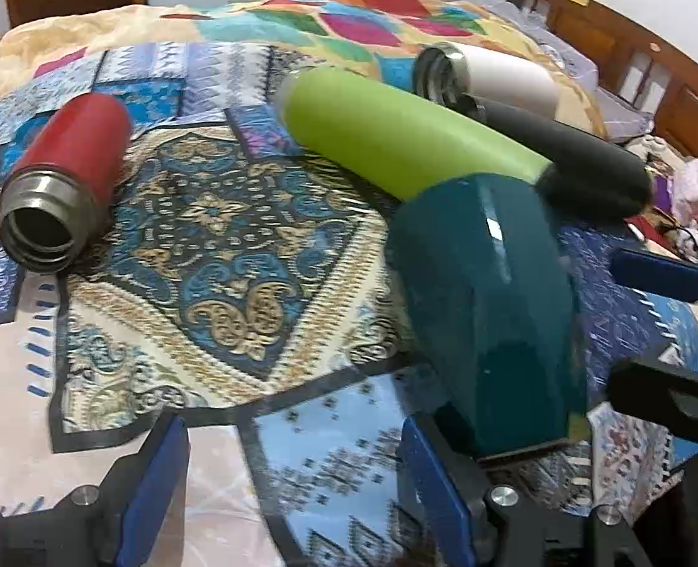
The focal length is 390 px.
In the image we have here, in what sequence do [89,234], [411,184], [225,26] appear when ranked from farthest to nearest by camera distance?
[225,26] → [411,184] → [89,234]

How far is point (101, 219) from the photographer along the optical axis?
0.161m

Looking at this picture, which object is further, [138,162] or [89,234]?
[138,162]

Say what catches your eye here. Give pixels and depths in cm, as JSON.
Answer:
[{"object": "white bottle", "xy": [496, 78], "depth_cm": 27.8}, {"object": "dark teal cup", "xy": [488, 304], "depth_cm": 10.4}, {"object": "black bottle", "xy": [578, 160], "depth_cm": 23.4}, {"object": "red flask", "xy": [68, 165], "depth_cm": 13.9}, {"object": "green bottle", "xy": [396, 134], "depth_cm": 19.3}]

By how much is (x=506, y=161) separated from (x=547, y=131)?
99 mm

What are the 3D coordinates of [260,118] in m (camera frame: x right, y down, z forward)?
(-0.067, -0.135, 0.288)

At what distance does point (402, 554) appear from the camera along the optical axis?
0.102 meters

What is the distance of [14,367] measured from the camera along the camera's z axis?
0.383ft

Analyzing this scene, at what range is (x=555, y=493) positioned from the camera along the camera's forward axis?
0.412ft

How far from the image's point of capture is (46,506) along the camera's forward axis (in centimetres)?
8.5

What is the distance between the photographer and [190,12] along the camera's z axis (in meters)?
0.752

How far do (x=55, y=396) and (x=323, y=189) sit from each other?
7.08 inches

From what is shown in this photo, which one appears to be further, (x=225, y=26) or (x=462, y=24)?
(x=462, y=24)

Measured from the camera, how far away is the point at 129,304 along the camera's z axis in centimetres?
14.4

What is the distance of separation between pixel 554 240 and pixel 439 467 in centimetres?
7.8

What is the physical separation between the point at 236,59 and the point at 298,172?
326mm

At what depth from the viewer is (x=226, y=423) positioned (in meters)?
0.123

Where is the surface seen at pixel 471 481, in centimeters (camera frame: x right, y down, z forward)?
(3.0, 4.5, 7.9)
